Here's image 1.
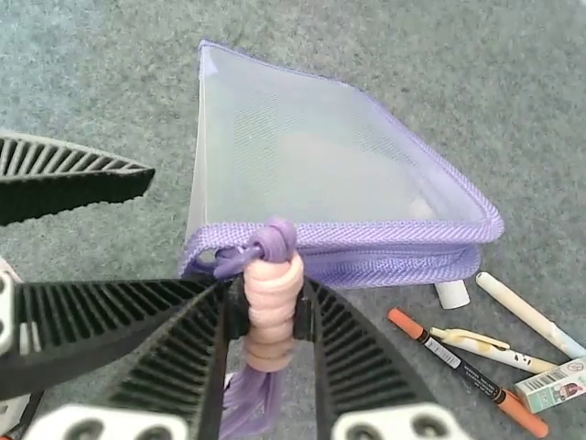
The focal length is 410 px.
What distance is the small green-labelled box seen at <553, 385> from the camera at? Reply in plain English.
Its depth is about 11.2in.

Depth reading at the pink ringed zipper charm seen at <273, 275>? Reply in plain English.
4.3in from the camera.

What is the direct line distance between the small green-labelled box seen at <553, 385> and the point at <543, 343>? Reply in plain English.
roughly 1.4in

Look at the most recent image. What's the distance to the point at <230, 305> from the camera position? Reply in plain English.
Roughly 4.6in from the viewpoint.

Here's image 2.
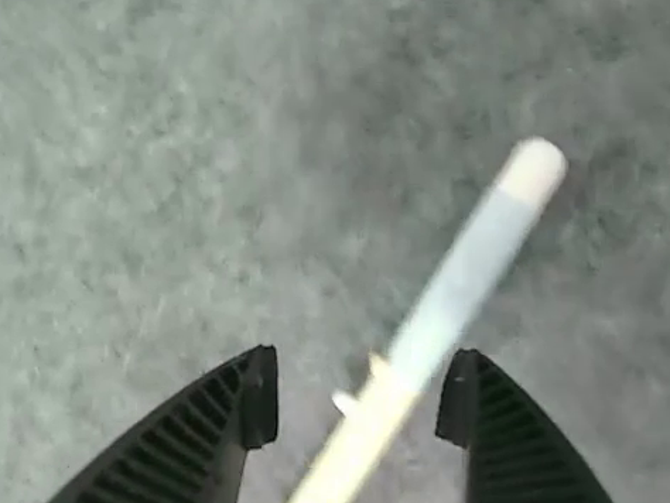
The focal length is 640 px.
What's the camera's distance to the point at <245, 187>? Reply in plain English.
6.7in.

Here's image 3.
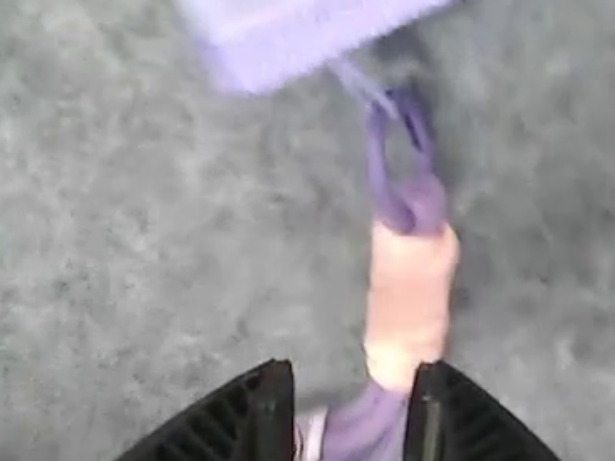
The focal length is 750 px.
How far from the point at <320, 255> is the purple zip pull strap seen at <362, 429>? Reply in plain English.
They're about 1.8in apart.

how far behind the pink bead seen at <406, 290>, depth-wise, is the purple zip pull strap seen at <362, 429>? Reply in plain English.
About 0.9in.

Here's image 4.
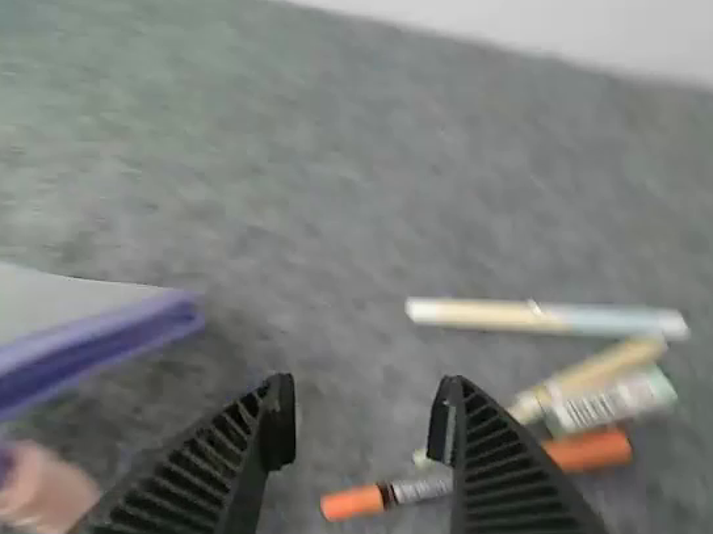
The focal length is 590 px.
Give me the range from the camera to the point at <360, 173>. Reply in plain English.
That's 14.2in.

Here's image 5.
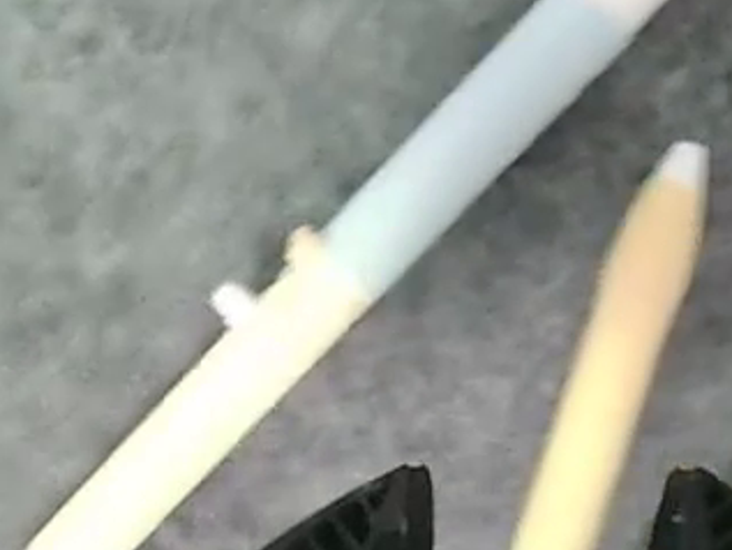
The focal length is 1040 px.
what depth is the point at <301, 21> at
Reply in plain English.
It's about 6.1in away.

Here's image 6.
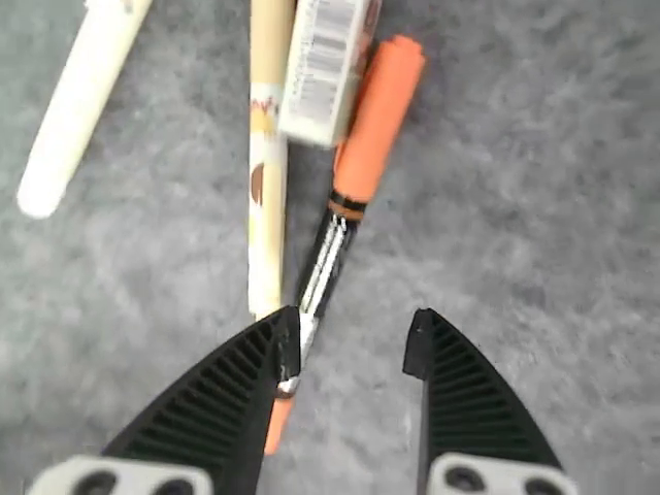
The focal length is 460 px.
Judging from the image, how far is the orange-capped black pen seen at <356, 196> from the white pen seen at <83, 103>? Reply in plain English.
Around 3.3in, point to point.

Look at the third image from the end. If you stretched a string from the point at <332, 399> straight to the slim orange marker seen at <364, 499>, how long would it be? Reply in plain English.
That's roughly 1.9in.

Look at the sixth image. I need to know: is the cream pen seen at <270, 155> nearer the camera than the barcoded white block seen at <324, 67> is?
no

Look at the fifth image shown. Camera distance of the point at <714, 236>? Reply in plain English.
That's 5.6in.

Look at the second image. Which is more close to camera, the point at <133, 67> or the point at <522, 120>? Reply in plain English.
I'd say the point at <522, 120>.

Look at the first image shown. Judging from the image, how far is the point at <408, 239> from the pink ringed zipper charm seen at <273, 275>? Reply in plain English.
About 2.6in apart.

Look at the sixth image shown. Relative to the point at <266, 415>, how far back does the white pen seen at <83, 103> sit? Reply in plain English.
Roughly 1.2in farther from the camera.

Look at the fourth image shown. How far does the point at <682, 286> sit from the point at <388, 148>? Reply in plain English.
That's roughly 7.2in.

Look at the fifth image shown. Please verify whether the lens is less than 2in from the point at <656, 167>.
no

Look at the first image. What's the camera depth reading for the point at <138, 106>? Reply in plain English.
12.0in.

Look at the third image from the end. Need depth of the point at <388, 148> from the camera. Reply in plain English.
Estimated at 14.6in.

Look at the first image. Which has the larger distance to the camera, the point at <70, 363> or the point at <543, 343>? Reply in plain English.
That would be the point at <543, 343>.

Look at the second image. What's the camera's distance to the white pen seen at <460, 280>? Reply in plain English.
I'd estimate 6.0in.

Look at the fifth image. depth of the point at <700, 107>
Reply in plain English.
It's 5.6in away.

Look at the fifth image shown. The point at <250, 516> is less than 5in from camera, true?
no

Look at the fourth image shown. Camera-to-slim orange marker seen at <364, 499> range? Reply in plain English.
Estimated at 10.1in.

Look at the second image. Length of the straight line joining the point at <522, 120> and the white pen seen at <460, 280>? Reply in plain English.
Around 1.6in, point to point.

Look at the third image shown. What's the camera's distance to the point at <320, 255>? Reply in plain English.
Approximately 5.9in.

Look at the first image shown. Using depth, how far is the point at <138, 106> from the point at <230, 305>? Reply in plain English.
~9.4in

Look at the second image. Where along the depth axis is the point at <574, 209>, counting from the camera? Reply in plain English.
Somewhere near 5.9in.

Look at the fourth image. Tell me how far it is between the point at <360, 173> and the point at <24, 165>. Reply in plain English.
7.9in or so.

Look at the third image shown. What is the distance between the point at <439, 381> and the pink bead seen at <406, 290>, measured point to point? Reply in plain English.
About 1.0in.

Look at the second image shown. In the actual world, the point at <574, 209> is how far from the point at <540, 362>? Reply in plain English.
Looks like 1.5in.

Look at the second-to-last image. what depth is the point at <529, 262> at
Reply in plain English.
Estimated at 5.9in.

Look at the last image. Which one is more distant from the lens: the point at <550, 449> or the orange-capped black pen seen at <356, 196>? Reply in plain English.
The more distant is the orange-capped black pen seen at <356, 196>.

